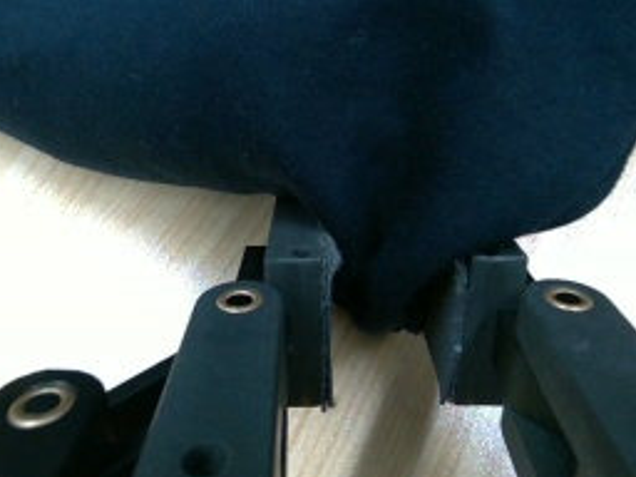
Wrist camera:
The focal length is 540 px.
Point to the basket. I can't find the basket in this picture.
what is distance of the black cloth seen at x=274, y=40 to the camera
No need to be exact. About 7 cm.
